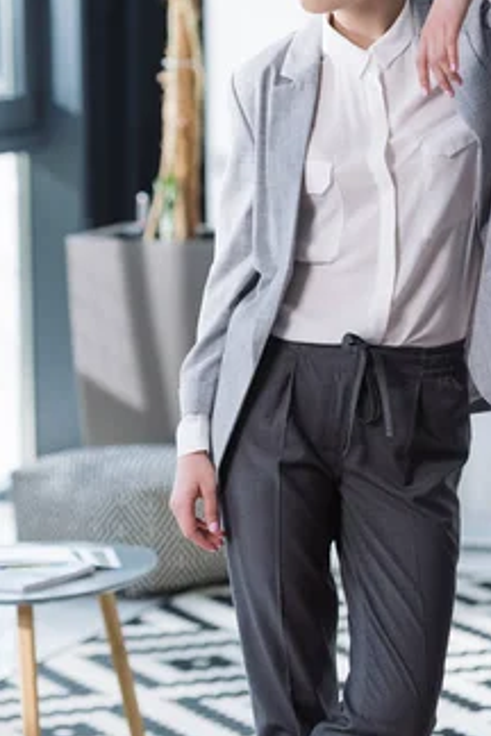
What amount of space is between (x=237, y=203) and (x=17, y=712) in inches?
102

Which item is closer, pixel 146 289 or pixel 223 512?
pixel 223 512

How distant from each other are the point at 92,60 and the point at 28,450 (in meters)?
1.16

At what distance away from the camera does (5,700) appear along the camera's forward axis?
6.62 meters

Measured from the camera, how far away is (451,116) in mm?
3960

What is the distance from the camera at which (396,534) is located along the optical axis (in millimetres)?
4029

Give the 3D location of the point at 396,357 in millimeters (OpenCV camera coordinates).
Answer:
(182, -12, 3992)

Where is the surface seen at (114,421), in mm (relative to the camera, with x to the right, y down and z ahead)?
(-333, 136, 8477)

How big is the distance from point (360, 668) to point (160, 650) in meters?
3.13

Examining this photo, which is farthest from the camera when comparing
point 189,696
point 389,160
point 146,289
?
point 146,289

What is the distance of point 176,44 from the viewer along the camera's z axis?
28.0ft

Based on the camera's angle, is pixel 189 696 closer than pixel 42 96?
Yes

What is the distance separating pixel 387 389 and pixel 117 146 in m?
5.73

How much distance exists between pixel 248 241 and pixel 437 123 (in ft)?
1.01

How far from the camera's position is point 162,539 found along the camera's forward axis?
7.75 metres

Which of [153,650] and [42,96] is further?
[42,96]

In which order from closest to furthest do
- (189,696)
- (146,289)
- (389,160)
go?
1. (389,160)
2. (189,696)
3. (146,289)

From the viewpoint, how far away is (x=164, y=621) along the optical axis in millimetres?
7518

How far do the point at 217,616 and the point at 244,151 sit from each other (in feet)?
11.7

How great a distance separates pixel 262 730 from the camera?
4191 millimetres

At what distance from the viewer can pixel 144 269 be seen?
8388 millimetres

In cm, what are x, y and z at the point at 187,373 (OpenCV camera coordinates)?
(-7, 1, 421)

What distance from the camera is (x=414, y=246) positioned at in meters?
3.96
